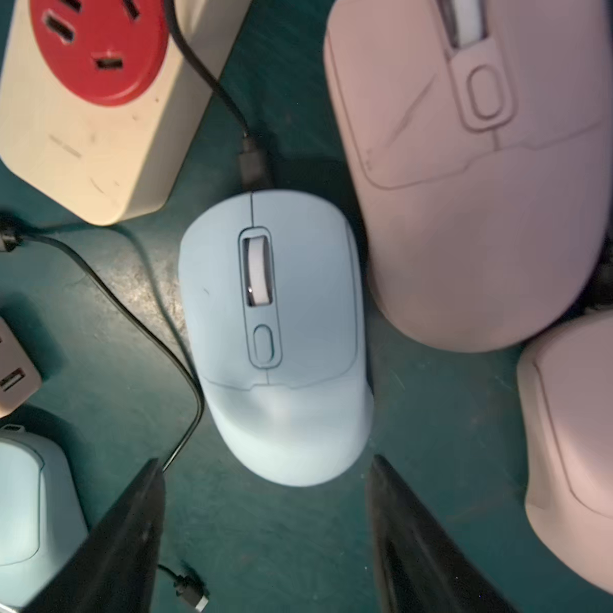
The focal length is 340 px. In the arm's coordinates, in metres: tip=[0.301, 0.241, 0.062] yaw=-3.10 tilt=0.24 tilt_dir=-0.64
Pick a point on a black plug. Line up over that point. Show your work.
Black plug: at (254, 167)
Where the gripper would land: (281, 451)
Gap right in the picture ≈ -0.015 m
Gap up in the picture ≈ 0.079 m
Picture right, in the arm's axes = (cos(yaw), sin(yaw)) = (cos(-3.10), sin(-3.10)) = (-0.999, -0.042)
Picture up, in the arm's axes = (-sin(yaw), cos(yaw)) = (0.042, -0.999)
Move = gap right × picture right + gap up × picture up = -0.015 × (-0.999, -0.042) + 0.079 × (0.042, -0.999) = (0.018, -0.078) m
Target = tip + move = (0.301, 0.241) + (0.018, -0.078) = (0.319, 0.163) m
Distance to move = √(0.018² + (-0.078)²) = 0.080 m
Lined up before moving (within 0.02 m)? 0.080 ≥ 0.02, so no
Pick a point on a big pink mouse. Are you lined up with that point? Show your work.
Big pink mouse: at (472, 175)
Where the gripper would land: (281, 451)
Gap right in the picture ≈ 0.042 m
Gap up in the picture ≈ 0.077 m
Picture right, in the arm's axes = (cos(yaw), sin(yaw)) = (cos(-3.10), sin(-3.10)) = (-0.999, -0.042)
Picture up, in the arm's axes = (-sin(yaw), cos(yaw)) = (0.042, -0.999)
Move = gap right × picture right + gap up × picture up = 0.042 × (-0.999, -0.042) + 0.077 × (0.042, -0.999) = (-0.039, -0.079) m
Target = tip + move = (0.301, 0.241) + (-0.039, -0.079) = (0.262, 0.162) m
Distance to move = √((-0.039)² + (-0.079)²) = 0.088 m
Lined up (within 0.02 m)? 0.088 ≥ 0.02, so no
